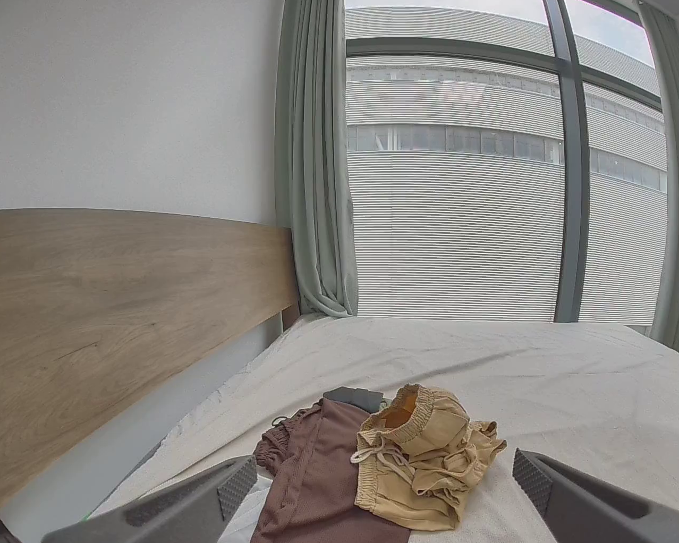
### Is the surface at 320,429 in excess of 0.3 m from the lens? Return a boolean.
True

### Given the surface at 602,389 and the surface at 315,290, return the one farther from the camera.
surface at 315,290

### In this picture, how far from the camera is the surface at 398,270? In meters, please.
1.51

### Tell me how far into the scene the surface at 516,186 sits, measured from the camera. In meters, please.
1.38

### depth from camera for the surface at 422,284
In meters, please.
1.50

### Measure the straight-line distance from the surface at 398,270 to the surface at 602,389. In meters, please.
1.13

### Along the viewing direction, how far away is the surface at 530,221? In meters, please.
1.38

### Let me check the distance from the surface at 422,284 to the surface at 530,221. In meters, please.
0.76

